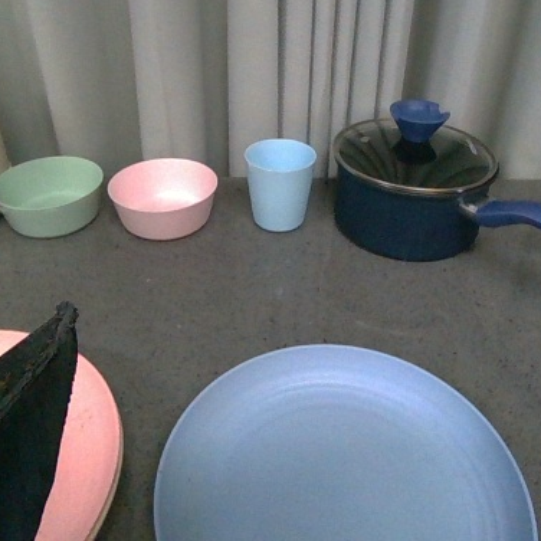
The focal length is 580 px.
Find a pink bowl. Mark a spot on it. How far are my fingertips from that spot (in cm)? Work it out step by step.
Where the fingertips would meet: at (308, 331), depth ~ 10.0 cm
Pink bowl: at (163, 196), depth ~ 65.6 cm
Forward = object depth - fingertip depth = 65.6 - 10.0 = 55.6 cm
Right of the fingertips ~ -12.2 cm
Down from the fingertips ~ -3.0 cm
Straight-line distance = sqrt(forward**2 + right**2 + down**2) = sqrt(55.6**2 + (-12.2)**2 + (-3.0)**2) = 57.0 cm
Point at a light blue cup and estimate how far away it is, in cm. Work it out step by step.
Position in the image: (278, 210)
Edges: (280, 138), (280, 230)
Size in the image = 230 - 138 = 92 px
Physical size ~ 10.3 cm
Distance = focal length * physical size / size in the image = 580 * 10.3 / 92 = 64.9 cm
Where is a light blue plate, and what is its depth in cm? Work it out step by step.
Position in the image: (318, 441)
Edges: (167, 443), (504, 443)
Size in the image = 504 - 167 = 337 px
Physical size ~ 21.5 cm
Distance = focal length * physical size / size in the image = 580 * 21.5 / 337 = 37.0 cm
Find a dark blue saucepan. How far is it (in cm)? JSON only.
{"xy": [415, 174], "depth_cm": 54.8}
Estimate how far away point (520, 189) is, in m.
0.71
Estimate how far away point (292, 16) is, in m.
0.61
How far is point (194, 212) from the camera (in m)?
0.59
